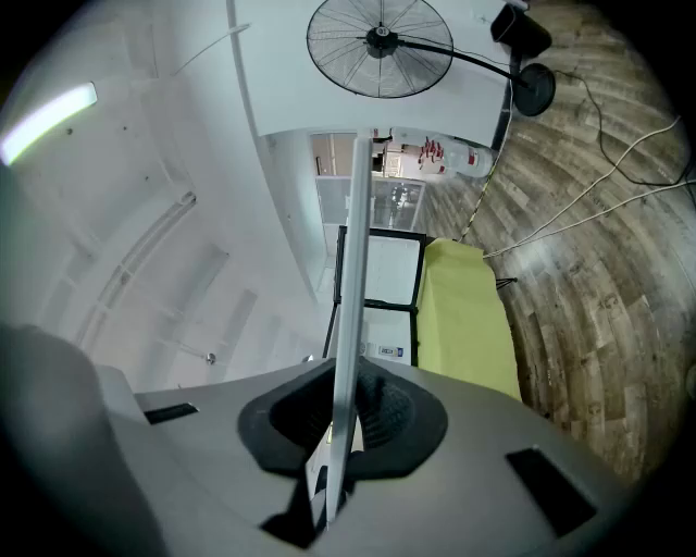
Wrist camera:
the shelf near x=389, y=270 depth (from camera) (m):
0.8
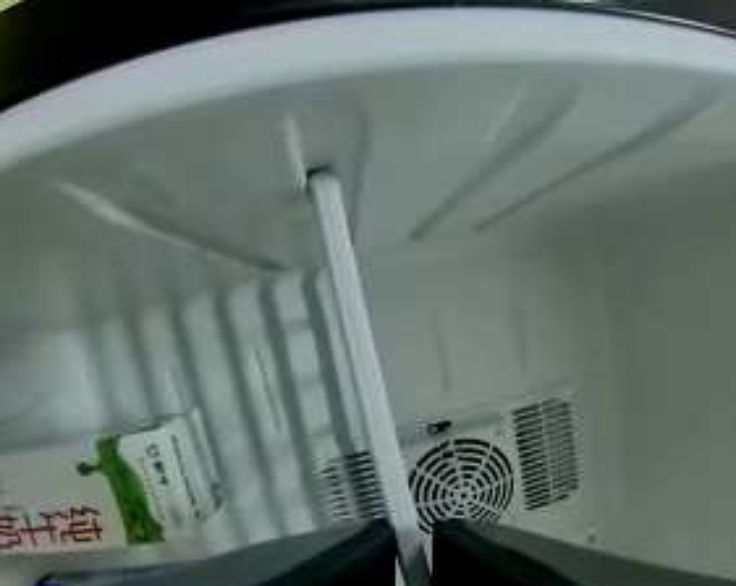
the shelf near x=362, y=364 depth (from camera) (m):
0.1
